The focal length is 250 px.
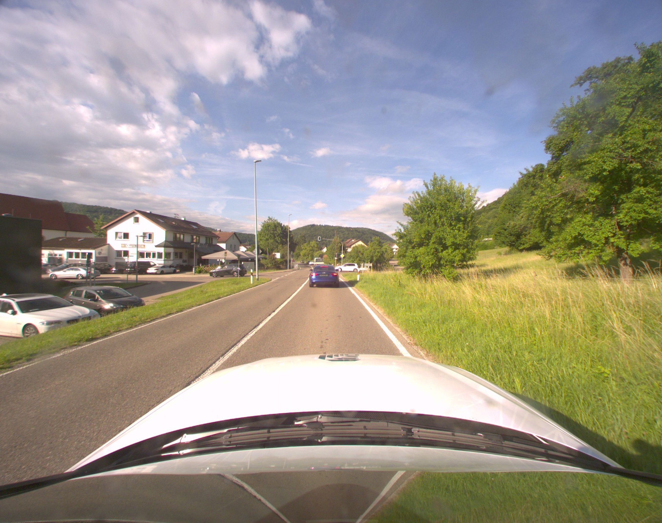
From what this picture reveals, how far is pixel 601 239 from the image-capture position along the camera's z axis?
32.4 ft

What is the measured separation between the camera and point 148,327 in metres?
5.99

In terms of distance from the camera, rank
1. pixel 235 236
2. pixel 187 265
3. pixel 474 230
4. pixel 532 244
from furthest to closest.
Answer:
pixel 235 236, pixel 187 265, pixel 532 244, pixel 474 230

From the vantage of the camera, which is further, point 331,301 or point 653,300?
point 331,301

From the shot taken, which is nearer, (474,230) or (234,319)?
(234,319)

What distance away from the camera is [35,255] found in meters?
17.9

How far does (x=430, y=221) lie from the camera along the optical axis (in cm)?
1400

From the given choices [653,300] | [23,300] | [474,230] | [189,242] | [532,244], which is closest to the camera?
[653,300]

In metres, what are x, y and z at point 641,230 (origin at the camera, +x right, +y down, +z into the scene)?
(13.49, -1.28, 10.91)

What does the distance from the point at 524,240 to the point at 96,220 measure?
8256 cm

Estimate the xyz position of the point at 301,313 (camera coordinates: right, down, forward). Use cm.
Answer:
(-101, 157, 736)

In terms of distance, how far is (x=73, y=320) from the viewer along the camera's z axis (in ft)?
30.7

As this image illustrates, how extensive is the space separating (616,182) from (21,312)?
23.2m

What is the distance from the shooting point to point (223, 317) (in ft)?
22.7

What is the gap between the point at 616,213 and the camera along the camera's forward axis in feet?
32.7

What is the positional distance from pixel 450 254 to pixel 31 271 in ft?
92.7

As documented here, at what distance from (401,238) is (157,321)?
12.9 meters

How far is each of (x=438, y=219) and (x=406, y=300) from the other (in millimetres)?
9212

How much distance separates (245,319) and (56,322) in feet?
26.1

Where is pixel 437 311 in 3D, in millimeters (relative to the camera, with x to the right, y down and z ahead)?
(2772, 1373, 6725)

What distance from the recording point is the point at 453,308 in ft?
23.2

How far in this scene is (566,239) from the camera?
10654mm

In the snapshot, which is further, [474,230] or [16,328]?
[474,230]
